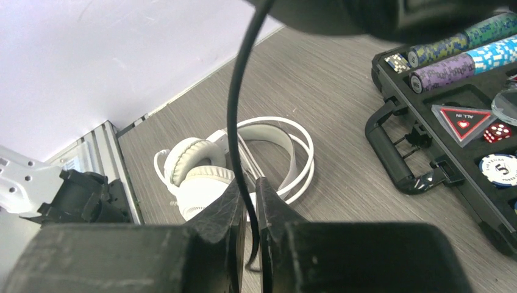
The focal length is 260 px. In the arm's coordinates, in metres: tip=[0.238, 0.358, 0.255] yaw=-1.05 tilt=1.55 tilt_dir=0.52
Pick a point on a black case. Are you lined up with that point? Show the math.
Black case: pixel (489, 201)
Spot straight below the gripper: (307, 278)
Offset right in the picture ≈ 0.203 m
Offset up in the picture ≈ 0.046 m
Picture right, in the arm's axes = (cos(yaw), sin(yaw)) = (cos(-1.05), sin(-1.05)) = (0.498, -0.867)
Picture up, in the arm's axes = (-sin(yaw), cos(yaw)) = (0.867, 0.498)
Move = offset right × picture right + offset up × picture up = 0.203 × (0.498, -0.867) + 0.046 × (0.867, 0.498) = (0.141, -0.153) m
Goal = tip + move = (0.238, 0.358) + (0.141, -0.153) = (0.379, 0.205) m
Length of the move = √(0.141² + (-0.153)²) = 0.208 m
Lined up (within 0.02 m)? 0.208 ≥ 0.02, so no
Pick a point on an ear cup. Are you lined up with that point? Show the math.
Ear cup: pixel (194, 149)
Spot straight below the gripper: (307, 278)
Offset right in the picture ≈ -0.127 m
Offset up in the picture ≈ 0.157 m
Picture right, in the arm's axes = (cos(yaw), sin(yaw)) = (cos(-1.05), sin(-1.05)) = (0.498, -0.867)
Picture up, in the arm's axes = (-sin(yaw), cos(yaw)) = (0.867, 0.498)
Move = offset right × picture right + offset up × picture up = -0.127 × (0.498, -0.867) + 0.157 × (0.867, 0.498) = (0.073, 0.188) m
Goal = tip + move = (0.238, 0.358) + (0.073, 0.188) = (0.311, 0.546) m
Length of the move = √(0.073² + 0.188²) = 0.202 m
Lined up (within 0.02 m)? 0.202 ≥ 0.02, so no
